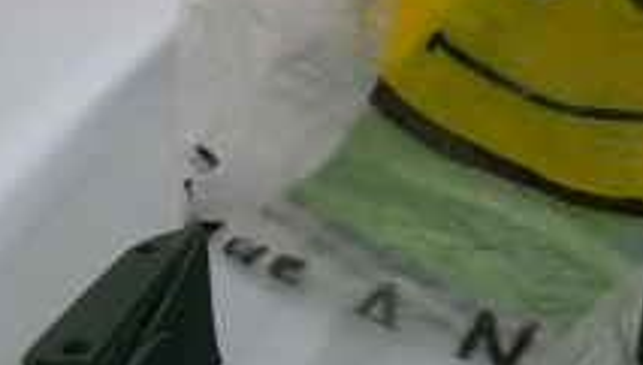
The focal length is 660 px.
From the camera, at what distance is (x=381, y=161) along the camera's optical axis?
0.158 m

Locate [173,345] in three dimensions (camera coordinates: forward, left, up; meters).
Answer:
(0.085, 0.019, -0.021)

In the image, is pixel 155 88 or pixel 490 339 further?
pixel 155 88

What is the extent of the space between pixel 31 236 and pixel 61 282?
0.017 m

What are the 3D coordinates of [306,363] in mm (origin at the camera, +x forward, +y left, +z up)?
(144, 3, -40)

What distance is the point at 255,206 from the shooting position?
15.7cm

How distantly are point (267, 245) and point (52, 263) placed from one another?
0.053 meters

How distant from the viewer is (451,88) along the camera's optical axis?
0.163 metres

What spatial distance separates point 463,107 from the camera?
0.162 m

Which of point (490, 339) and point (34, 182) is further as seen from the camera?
point (34, 182)

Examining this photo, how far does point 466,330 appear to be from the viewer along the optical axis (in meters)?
0.144

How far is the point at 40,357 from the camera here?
6.8 cm

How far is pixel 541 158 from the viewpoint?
157 millimetres

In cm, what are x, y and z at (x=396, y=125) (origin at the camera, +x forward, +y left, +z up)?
(16.2, -1.9, 1.4)

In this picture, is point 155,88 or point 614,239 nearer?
point 614,239

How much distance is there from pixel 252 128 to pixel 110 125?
0.173 ft

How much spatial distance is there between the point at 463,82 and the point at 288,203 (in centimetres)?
5.3

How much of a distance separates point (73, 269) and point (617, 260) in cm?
12.8

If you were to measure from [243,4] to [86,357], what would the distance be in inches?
3.85

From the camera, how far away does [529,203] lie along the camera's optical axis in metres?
0.152

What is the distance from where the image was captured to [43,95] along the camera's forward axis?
7.76 inches
